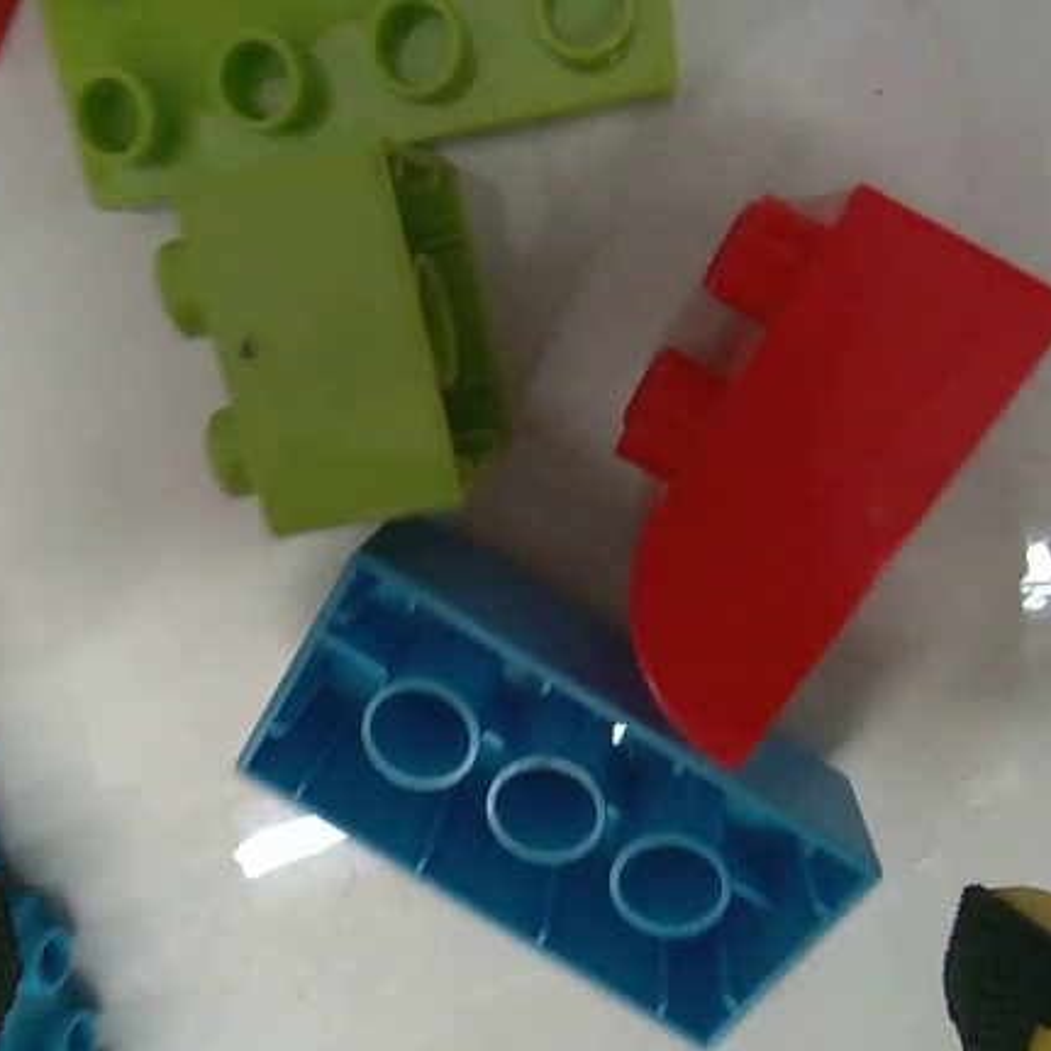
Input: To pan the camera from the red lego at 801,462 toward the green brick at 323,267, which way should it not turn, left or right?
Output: right
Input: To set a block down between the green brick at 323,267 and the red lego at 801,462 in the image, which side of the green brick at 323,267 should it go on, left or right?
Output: right
